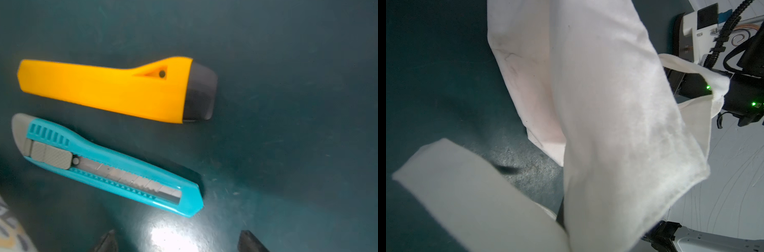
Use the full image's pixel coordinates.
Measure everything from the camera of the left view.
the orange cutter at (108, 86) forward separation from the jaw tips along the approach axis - 6.3 centimeters
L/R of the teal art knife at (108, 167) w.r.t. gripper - left
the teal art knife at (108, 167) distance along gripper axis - 4.9 centimeters
